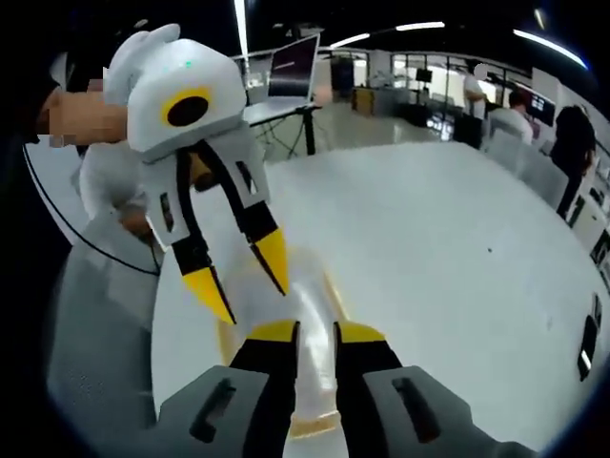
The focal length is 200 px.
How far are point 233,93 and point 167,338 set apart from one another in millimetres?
306

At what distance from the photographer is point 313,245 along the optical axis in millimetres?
317

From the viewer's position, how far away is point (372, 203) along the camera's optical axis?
385mm

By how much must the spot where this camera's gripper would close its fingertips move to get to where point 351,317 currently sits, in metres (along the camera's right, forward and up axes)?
(0.035, 0.099, -0.046)

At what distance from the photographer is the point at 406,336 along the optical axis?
198 millimetres

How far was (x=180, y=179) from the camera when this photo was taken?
0.112m

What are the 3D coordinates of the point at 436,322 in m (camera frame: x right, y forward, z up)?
(0.155, 0.203, -0.112)

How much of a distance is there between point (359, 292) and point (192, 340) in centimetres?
23.6

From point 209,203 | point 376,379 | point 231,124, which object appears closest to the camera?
point 376,379

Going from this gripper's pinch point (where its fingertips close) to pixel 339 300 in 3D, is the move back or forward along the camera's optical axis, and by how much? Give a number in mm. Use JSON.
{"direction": "forward", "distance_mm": 117}

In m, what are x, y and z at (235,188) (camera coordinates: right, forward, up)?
(-0.052, 0.128, 0.030)

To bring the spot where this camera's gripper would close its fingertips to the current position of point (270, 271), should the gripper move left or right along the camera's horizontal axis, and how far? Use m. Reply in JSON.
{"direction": "left", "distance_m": 0.041}

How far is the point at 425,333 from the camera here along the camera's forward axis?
0.195 m

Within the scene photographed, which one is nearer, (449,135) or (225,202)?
(225,202)

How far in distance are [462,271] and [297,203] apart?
0.328m

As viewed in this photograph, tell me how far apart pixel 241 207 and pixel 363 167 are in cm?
44.7

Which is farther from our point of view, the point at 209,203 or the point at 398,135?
the point at 398,135

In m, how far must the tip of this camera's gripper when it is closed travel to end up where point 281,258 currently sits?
0.052

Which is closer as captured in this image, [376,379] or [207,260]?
[376,379]

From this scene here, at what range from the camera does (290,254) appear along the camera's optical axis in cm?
30.7

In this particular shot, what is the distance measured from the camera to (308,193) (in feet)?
1.411

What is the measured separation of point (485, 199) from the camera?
379mm

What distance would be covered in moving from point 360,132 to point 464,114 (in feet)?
5.916

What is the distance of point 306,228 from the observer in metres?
0.346

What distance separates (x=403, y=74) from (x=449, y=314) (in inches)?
215.75

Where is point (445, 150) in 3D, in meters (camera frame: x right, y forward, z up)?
(0.524, 0.627, 0.326)

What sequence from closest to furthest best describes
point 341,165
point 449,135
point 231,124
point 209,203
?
1. point 231,124
2. point 209,203
3. point 341,165
4. point 449,135
